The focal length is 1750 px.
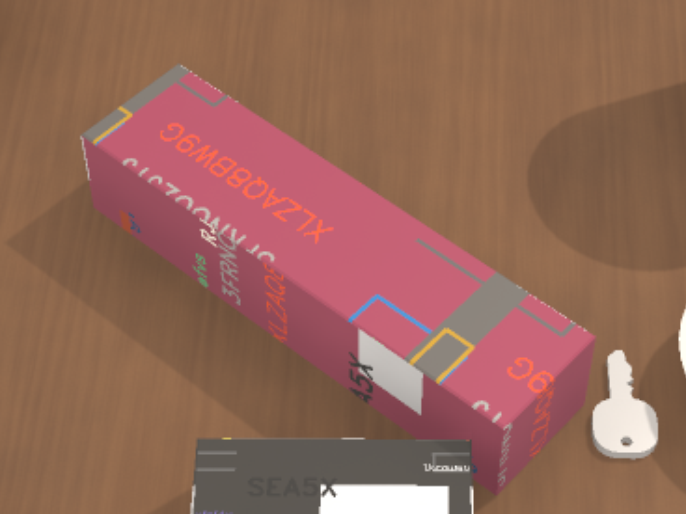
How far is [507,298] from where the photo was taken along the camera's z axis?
58.5cm

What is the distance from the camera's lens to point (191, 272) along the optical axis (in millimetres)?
642

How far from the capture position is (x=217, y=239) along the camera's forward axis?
61.1 centimetres

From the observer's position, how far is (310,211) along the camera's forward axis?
0.611m

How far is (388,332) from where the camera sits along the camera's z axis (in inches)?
22.70

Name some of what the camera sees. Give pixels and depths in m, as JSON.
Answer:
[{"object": "box", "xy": [340, 274], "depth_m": 0.593}]

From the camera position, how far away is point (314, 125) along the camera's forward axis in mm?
694

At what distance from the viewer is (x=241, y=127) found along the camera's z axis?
637mm
